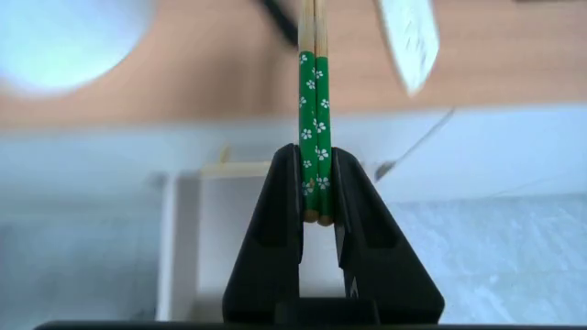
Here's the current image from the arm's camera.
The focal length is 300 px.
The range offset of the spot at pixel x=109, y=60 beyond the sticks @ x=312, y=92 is 0.108 m.
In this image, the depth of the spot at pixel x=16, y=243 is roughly 0.982 m.
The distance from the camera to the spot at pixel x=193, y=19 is 0.306 m.
